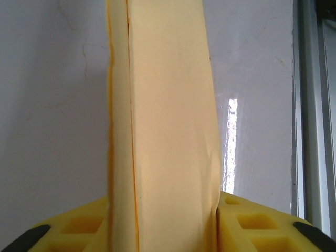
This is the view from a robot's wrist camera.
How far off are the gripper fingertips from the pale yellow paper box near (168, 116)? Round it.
About 4 cm
